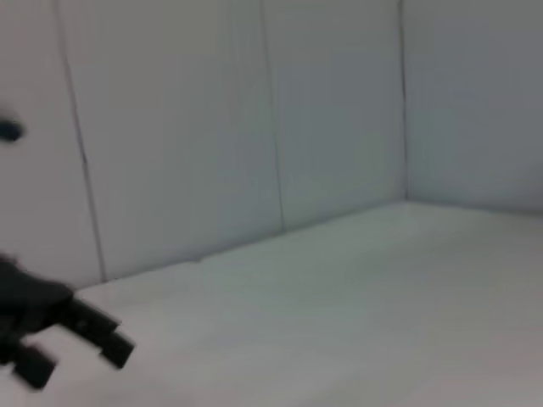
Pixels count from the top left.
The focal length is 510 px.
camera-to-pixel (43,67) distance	29.1 in.
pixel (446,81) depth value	43.1 in.
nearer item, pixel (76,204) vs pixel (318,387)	Pixel (318,387).
